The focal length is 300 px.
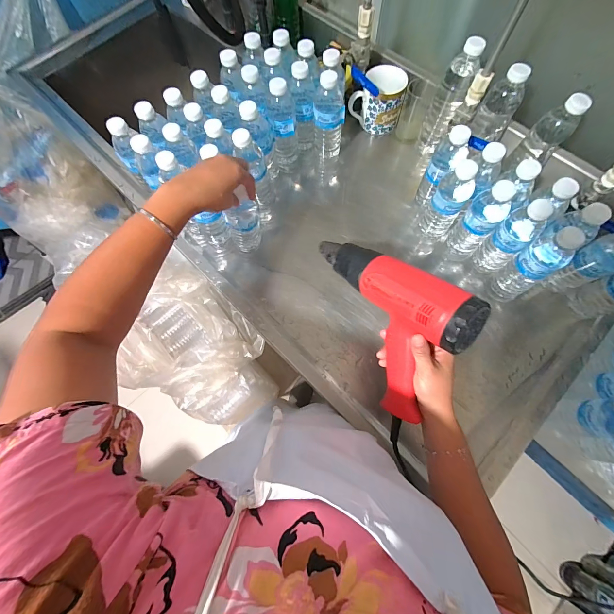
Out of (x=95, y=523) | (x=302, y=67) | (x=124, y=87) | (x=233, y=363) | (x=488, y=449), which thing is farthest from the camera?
(x=124, y=87)

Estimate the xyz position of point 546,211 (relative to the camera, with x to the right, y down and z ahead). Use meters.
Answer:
(0.343, -0.137, 0.428)

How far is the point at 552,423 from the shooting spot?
0.54m

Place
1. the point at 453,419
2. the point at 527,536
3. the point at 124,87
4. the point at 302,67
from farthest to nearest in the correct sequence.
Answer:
the point at 527,536 → the point at 124,87 → the point at 302,67 → the point at 453,419

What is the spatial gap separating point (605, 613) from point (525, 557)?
0.713 ft

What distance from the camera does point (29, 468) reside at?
173 mm

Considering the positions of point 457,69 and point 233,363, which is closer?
point 457,69

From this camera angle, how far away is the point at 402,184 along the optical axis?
760 millimetres

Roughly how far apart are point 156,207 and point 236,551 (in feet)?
1.11

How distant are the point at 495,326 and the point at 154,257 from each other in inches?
22.28

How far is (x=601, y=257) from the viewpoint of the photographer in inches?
17.97

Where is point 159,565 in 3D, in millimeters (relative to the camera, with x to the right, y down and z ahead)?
(-79, 139, 161)

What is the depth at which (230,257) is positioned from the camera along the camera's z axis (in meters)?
0.63

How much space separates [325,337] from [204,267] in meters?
0.29

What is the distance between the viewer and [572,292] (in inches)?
21.40

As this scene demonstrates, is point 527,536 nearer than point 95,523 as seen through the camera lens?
No

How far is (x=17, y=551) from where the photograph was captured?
0.14 meters

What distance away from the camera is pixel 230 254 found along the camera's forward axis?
632 mm

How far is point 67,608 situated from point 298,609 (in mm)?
108

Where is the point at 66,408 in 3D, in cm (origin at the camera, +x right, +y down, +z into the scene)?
(-17.1, 7.2, 21.2)

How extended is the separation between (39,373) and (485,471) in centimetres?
59.5

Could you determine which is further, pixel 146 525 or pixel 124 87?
pixel 124 87

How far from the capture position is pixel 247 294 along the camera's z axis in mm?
592
